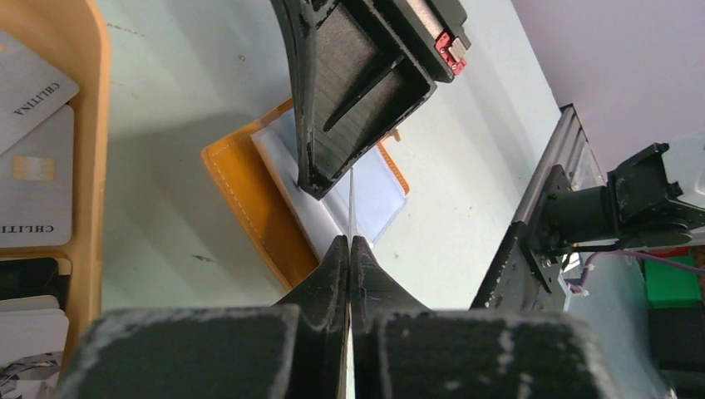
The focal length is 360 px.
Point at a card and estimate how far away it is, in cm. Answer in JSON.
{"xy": [37, 161], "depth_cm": 12.6}
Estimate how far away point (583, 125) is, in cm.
66.2
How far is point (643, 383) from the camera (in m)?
0.57
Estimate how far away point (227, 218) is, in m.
0.18
